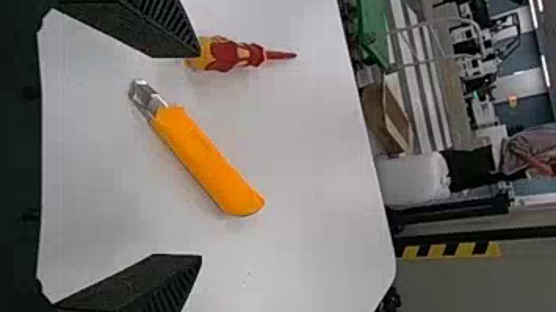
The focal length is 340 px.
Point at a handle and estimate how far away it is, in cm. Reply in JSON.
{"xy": [237, 198], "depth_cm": 30.0}
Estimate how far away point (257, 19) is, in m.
0.416
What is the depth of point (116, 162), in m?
0.236
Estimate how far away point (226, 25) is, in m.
0.365
